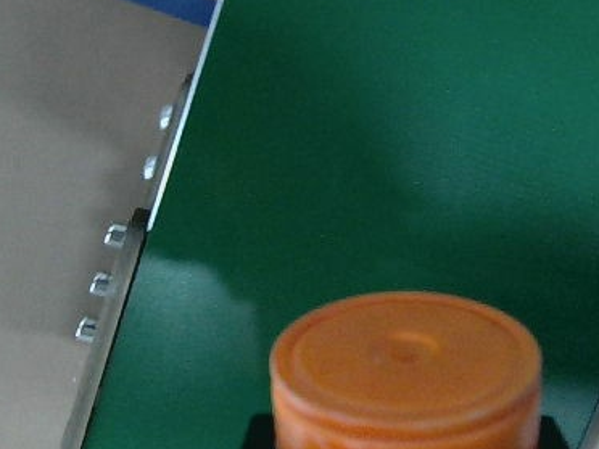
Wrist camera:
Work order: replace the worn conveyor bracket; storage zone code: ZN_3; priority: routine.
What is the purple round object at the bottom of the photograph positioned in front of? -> The round object is orange, not purple; it is in front of a green surface.
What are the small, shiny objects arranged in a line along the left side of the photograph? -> They appear to be metal bolts or screw heads.
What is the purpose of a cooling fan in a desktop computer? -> A cooling fan moves air through the computer to carry heat away from its components.
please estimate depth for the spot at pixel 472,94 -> That's 20.3 centimeters.
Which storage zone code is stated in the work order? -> The storage zone code stated in the work order is ZN_3.
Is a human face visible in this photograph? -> No, none is visible.
